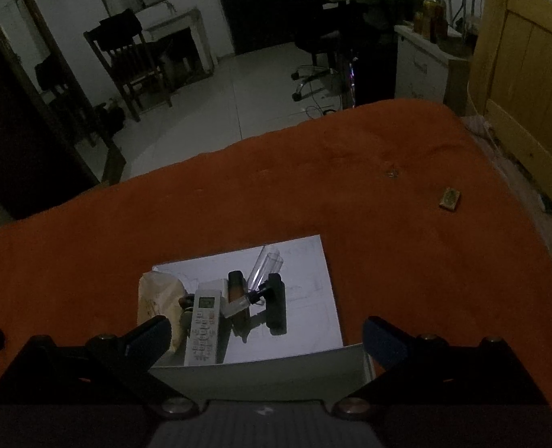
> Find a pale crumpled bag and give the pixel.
x=158, y=299
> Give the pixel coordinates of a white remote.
x=204, y=323
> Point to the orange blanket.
x=390, y=202
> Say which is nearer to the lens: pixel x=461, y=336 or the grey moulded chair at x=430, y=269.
Not in frame.
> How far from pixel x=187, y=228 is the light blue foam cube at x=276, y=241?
Not in the image.
